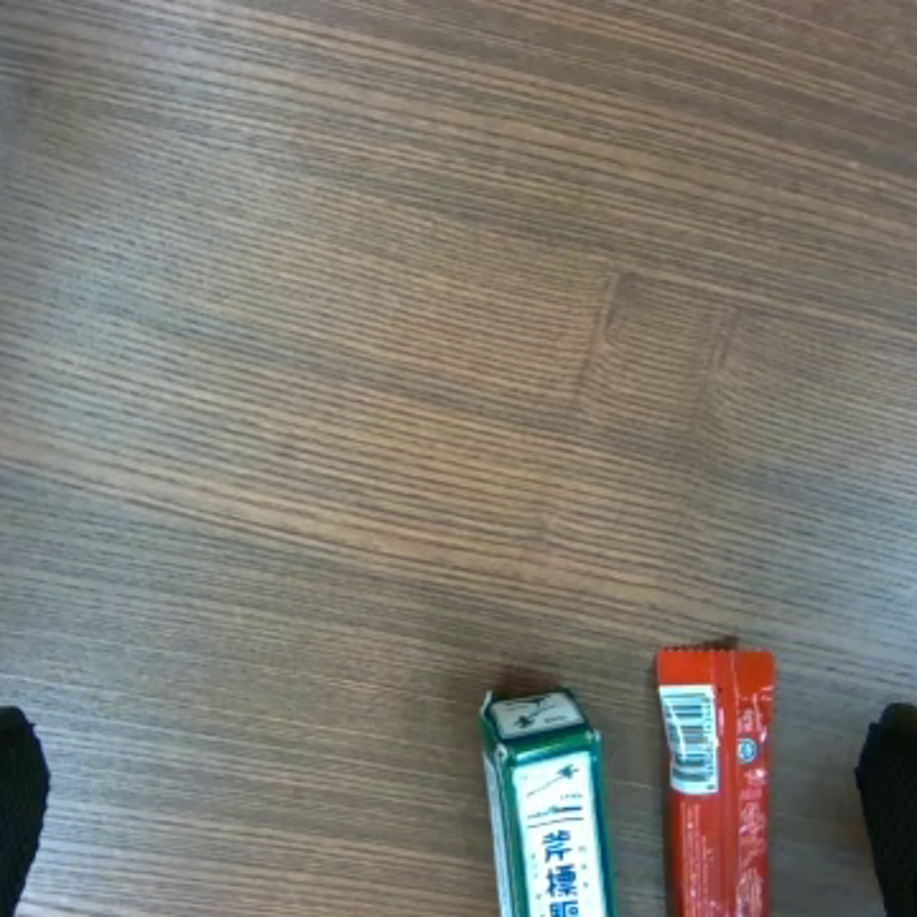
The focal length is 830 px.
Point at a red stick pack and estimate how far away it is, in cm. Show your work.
Position in the image: (714, 678)
Edges: (671, 783), (767, 783)
Span in the image = 767 - 671 = 96 px
Actual span ≈ 3.0 cm
Distance = focal length × actual span / span in the image = 830 × 3.0 / 96 = 25.9 cm
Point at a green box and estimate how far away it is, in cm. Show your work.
Position in the image: (543, 742)
Edges: (489, 812), (603, 800)
Span in the image = √((603 - 489)² + (812 - 800)²) = 115 px
Actual span ≈ 3.1 cm
Distance = focal length × actual span / span in the image = 830 × 3.1 / 115 = 22.4 cm
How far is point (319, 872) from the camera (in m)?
0.25
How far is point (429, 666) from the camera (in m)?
0.24
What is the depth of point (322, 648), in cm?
24.0
